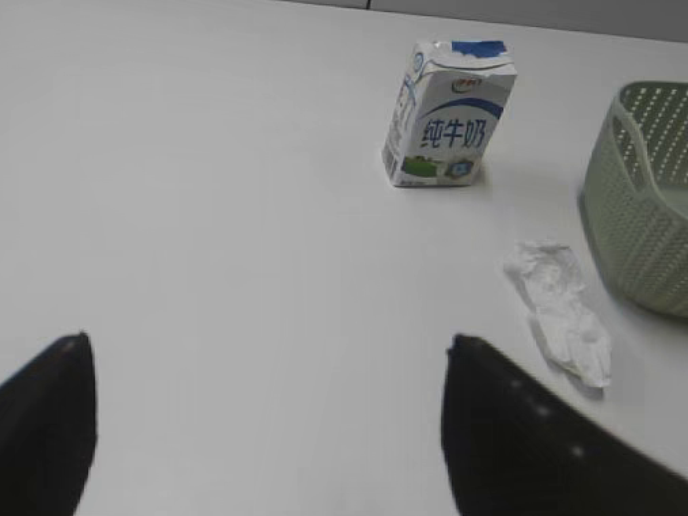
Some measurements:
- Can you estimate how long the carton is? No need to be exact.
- 111mm.
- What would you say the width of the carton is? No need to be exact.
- 72mm.
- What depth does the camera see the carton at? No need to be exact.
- 455mm.
